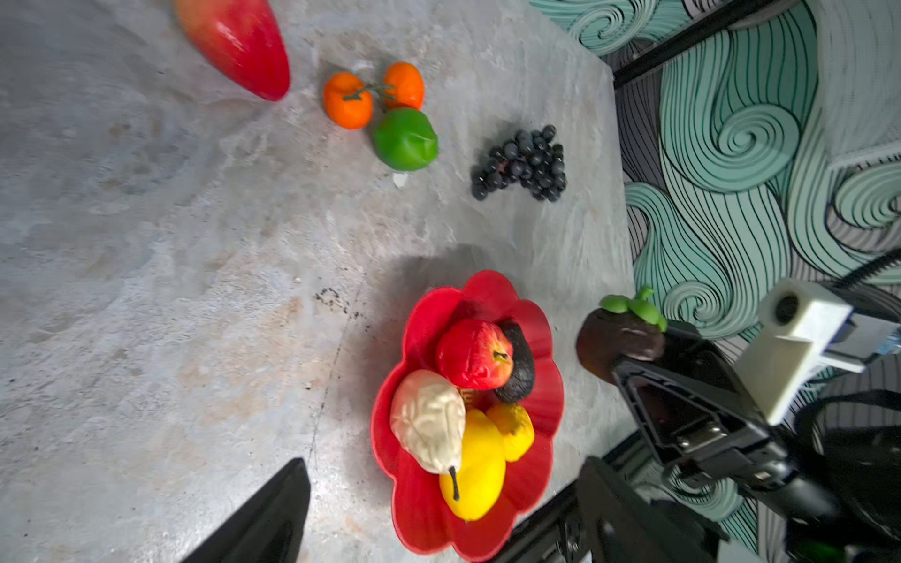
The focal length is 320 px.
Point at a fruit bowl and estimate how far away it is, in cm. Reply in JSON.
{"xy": [430, 528], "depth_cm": 27.6}
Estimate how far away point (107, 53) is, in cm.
20.3
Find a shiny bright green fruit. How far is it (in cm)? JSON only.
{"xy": [405, 139], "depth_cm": 28.9}
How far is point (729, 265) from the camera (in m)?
0.609
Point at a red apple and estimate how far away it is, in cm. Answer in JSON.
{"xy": [473, 356], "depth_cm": 29.1}
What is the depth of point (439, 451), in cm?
24.1
